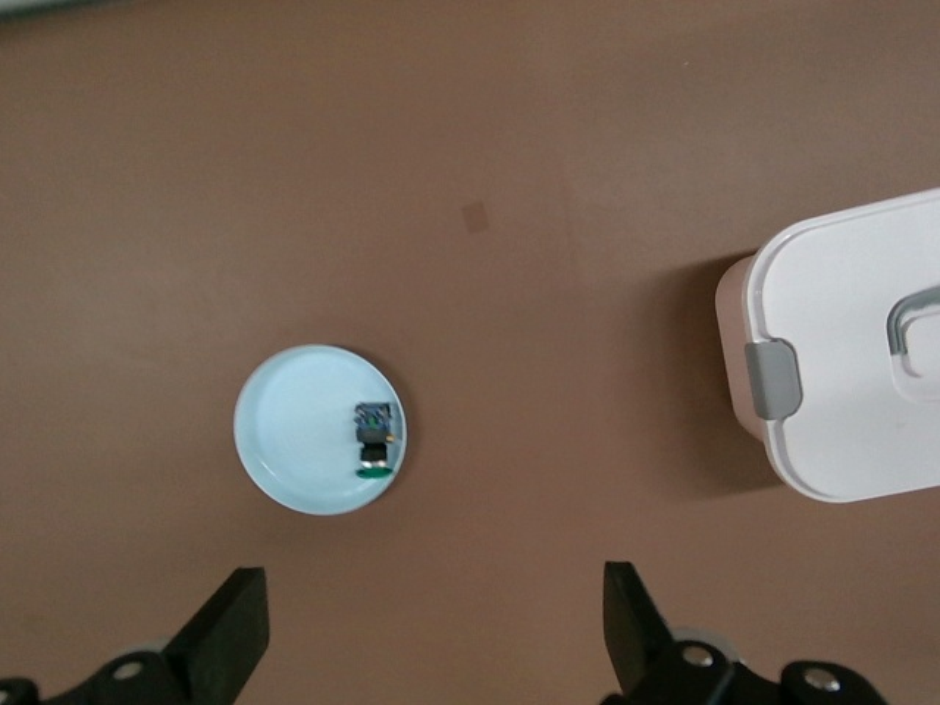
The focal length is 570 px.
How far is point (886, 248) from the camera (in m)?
0.440
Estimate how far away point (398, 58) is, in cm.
57.4
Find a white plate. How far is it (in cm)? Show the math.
Location: (295, 422)
Edges: (258, 368), (381, 491)
Size in pixels = √((381 − 258)² + (491 − 368)²) = 174 px
True size ≈ 18.5 cm
Distance = focal length × true size ÷ size in pixels = 570 × 18.5 ÷ 174 = 60.6 cm
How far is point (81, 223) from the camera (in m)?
0.599
